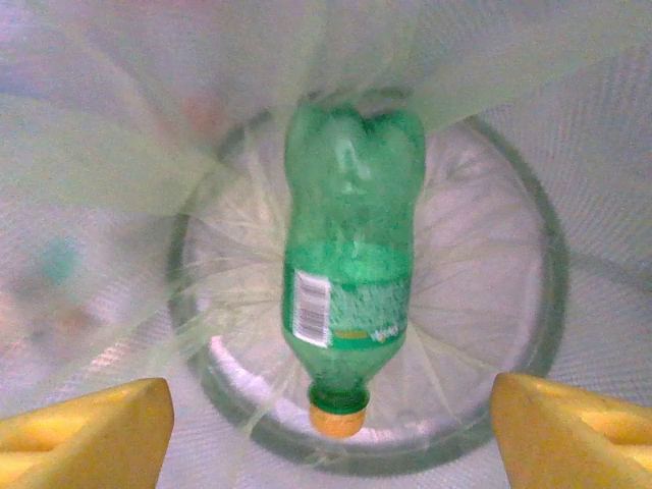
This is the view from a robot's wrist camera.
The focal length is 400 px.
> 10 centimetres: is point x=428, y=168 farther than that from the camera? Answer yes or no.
yes
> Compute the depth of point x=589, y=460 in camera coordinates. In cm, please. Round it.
6 centimetres
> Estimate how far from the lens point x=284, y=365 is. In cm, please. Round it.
24 centimetres
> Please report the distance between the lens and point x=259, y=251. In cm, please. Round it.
23 centimetres
